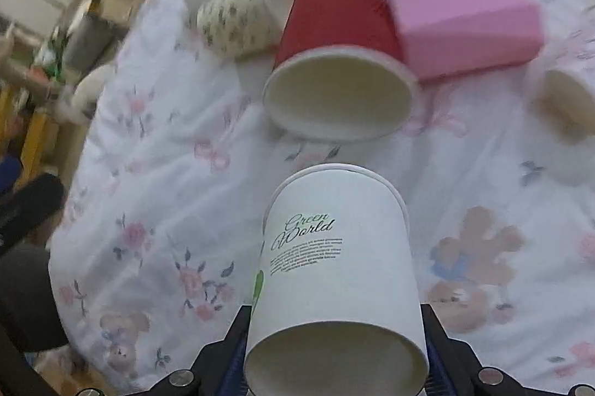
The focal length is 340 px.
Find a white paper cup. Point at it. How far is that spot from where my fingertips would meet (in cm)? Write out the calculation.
Where the fingertips would meet: pixel (338, 320), depth ~ 12.9 cm
White paper cup: pixel (335, 350), depth ~ 8.7 cm
Forward = object depth - fingertip depth = 8.7 - 12.9 = -4.2 cm
Right of the fingertips ~ -0.1 cm
Down from the fingertips ~ -0.3 cm
Straight-line distance = sqrt(forward**2 + right**2 + down**2) = sqrt((-4.2)**2 + (-0.1)**2 + (-0.3)**2) = 4.2 cm
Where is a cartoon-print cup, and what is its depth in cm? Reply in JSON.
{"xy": [244, 19], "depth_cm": 19.5}
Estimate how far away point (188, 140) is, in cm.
25.0
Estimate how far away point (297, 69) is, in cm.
15.2
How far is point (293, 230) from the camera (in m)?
0.106
